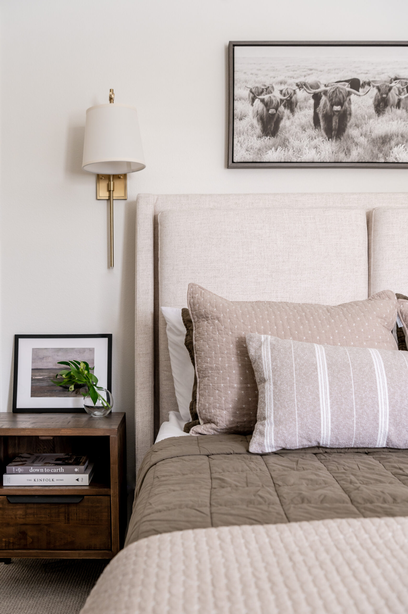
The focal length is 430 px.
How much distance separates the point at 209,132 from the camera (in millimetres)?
1818

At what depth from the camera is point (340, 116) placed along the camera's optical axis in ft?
5.90

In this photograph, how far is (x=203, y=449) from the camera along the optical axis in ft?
3.59

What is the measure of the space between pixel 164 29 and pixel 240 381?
4.91ft

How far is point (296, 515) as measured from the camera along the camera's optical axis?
0.74 metres

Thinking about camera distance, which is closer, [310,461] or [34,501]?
[310,461]

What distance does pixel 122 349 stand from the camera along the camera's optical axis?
1826 millimetres

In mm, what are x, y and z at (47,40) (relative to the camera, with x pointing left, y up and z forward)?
(648, 1099, 1795)

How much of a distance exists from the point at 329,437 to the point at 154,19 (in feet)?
5.74

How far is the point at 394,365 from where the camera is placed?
1121mm

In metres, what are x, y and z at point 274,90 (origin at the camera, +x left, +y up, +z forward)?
(-0.29, 0.89, 1.79)

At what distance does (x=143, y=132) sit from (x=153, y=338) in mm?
859

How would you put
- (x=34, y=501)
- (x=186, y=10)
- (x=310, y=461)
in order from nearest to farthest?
(x=310, y=461)
(x=34, y=501)
(x=186, y=10)

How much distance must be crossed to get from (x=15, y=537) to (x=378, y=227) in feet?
5.59

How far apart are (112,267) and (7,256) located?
1.45 ft

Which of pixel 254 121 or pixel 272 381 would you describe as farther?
pixel 254 121

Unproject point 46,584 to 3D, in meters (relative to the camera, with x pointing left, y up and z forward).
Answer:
(0.55, -0.96, 1.51)

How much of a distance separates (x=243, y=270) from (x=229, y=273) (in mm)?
56

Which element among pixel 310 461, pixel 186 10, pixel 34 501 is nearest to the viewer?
pixel 310 461

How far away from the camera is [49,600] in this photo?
143cm

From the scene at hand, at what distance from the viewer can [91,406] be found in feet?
5.41

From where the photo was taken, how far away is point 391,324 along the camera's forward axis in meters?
1.33

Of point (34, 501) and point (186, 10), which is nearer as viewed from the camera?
point (34, 501)
